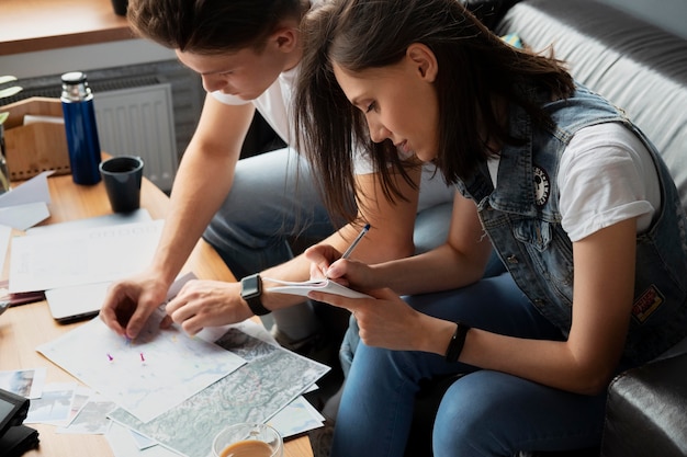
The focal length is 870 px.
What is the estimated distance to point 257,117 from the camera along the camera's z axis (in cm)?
236

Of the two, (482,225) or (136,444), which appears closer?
(136,444)

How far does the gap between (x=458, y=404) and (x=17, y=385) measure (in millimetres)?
639

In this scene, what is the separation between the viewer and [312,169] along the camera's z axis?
1.48 m

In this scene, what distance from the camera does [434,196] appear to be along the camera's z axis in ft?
6.10

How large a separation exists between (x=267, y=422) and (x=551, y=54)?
710mm

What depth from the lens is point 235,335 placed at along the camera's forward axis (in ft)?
4.57

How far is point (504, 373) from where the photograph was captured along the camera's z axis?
50.3 inches

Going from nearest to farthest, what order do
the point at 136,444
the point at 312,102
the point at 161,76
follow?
the point at 136,444 → the point at 312,102 → the point at 161,76

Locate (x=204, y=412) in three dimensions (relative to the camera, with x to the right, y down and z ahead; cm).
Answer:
(-19, 25, 120)

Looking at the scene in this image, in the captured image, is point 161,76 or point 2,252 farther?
point 161,76

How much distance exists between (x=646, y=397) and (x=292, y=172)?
106 centimetres

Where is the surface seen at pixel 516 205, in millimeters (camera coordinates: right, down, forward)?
(254, -34, 1280)

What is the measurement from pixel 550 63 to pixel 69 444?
0.85m

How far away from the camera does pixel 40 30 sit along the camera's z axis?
2434 mm

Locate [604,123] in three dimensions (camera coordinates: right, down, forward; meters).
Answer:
(0.35, -0.14, 1.17)

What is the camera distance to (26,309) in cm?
145

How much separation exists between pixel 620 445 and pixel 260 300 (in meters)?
0.62

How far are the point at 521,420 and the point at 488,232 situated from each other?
0.29 m

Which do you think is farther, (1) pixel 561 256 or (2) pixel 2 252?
(2) pixel 2 252

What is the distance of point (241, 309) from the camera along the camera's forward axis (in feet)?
4.66

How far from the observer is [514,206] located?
1.28 m

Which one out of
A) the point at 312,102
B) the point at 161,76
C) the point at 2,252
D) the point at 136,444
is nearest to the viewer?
the point at 136,444
